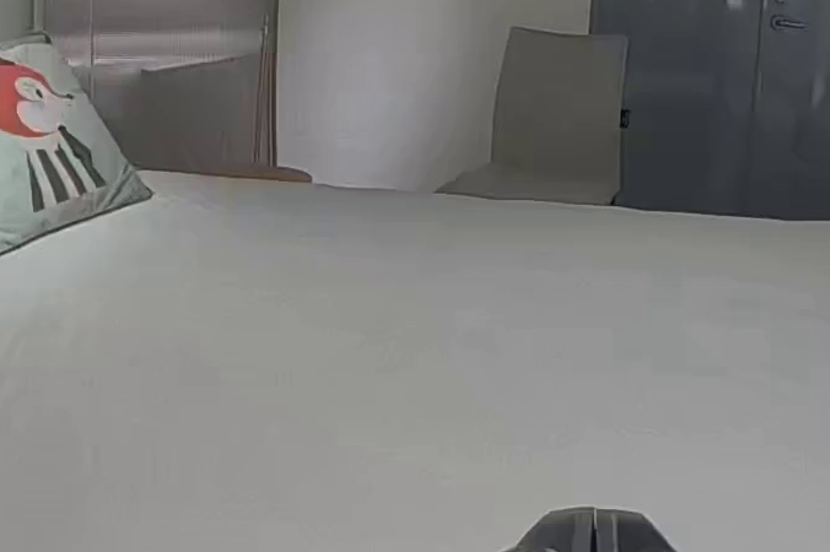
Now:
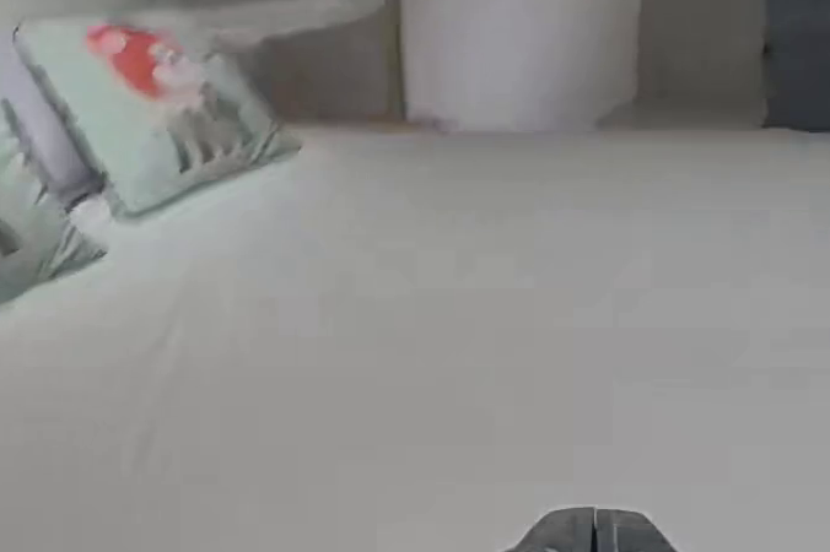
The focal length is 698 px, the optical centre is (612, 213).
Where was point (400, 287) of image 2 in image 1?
[221, 344]
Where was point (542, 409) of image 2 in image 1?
[326, 472]
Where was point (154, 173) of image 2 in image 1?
[9, 211]
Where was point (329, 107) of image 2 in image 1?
[191, 151]
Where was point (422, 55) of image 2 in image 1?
[295, 97]
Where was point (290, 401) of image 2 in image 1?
[104, 451]
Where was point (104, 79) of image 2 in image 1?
out of view
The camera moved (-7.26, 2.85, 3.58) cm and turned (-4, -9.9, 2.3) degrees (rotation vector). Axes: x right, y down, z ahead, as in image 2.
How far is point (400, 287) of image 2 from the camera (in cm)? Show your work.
Match in image 1: (221, 344)
Lens distortion: too large to triangulate
Depth: about 68.3 cm
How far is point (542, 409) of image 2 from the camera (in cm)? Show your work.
Match in image 1: (326, 472)
Lens distortion: too large to triangulate
Depth: about 48.6 cm
